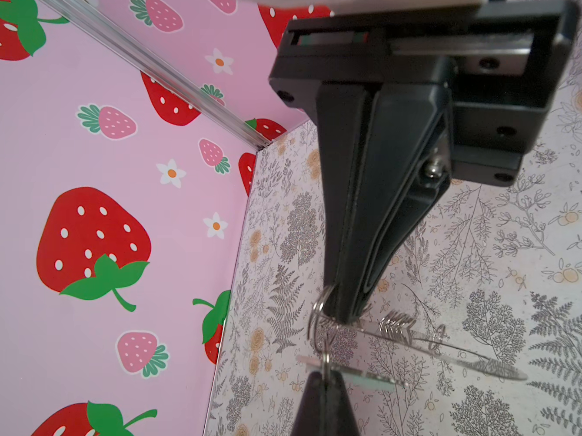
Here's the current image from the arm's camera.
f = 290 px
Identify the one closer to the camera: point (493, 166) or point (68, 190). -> Point (493, 166).
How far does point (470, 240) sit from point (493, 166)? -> 10.6 inches.
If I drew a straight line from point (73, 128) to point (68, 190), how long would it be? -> 4.5 inches.
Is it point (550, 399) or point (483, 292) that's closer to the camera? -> Point (550, 399).
